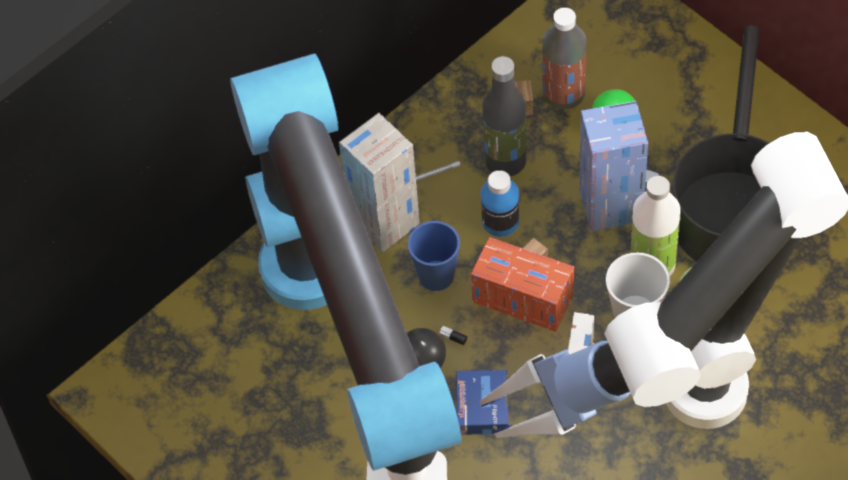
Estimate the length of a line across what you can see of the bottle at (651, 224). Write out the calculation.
Actual span: about 6.3 cm
Edges: (632, 223), (678, 227)
Span in the image = sqrt((678 - 632)^2 + (227 - 223)^2) = 46 px
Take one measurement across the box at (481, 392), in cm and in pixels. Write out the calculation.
Actual span: about 8.7 cm
Edges: (481, 370), (483, 433)
Span in the image = sqrt((483 - 481)^2 + (433 - 370)^2) = 63 px
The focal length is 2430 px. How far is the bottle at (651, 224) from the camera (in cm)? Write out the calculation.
Depth = focal length * actual span / span in the image = 2430 * 6.3 / 46 = 332.8 cm
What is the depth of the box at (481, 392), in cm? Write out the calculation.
Depth = focal length * actual span / span in the image = 2430 * 8.7 / 63 = 335.6 cm
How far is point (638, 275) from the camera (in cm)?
330.3
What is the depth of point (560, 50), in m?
3.392
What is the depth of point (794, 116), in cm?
348.4
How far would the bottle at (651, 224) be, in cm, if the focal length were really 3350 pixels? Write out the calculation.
Depth = focal length * actual span / span in the image = 3350 * 6.3 / 46 = 458.8 cm
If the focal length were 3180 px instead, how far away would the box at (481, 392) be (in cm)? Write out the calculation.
Depth = focal length * actual span / span in the image = 3180 * 8.7 / 63 = 439.1 cm
